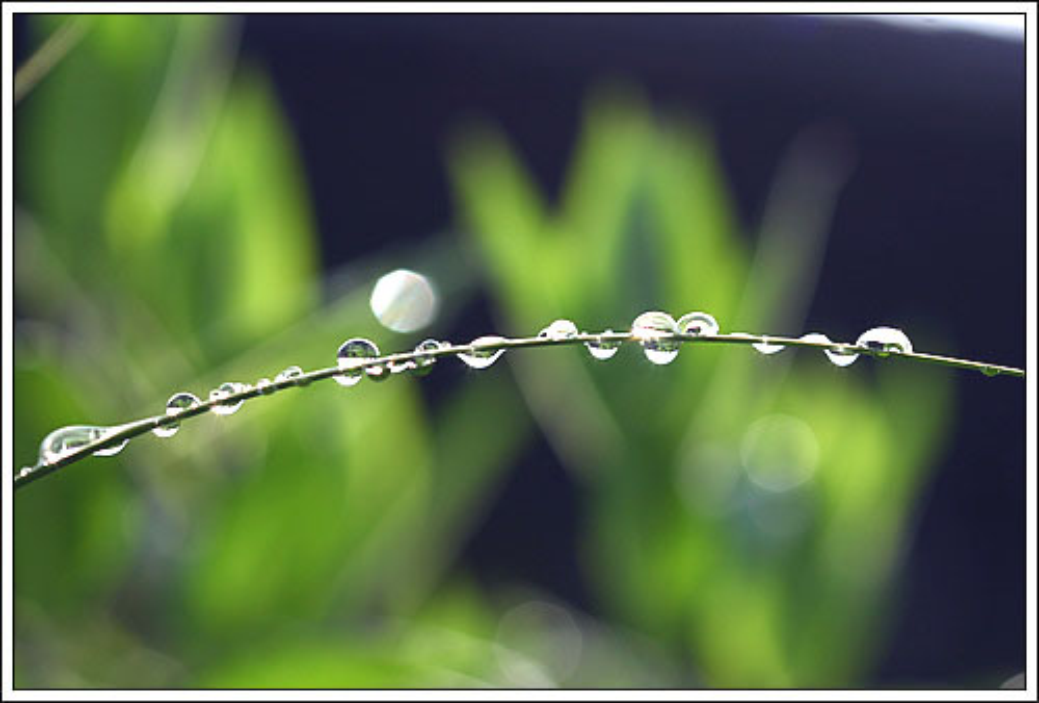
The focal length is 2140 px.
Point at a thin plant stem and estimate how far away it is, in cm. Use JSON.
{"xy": [456, 350], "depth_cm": 10.4}
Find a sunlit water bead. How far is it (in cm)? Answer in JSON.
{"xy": [75, 441], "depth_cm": 11.4}
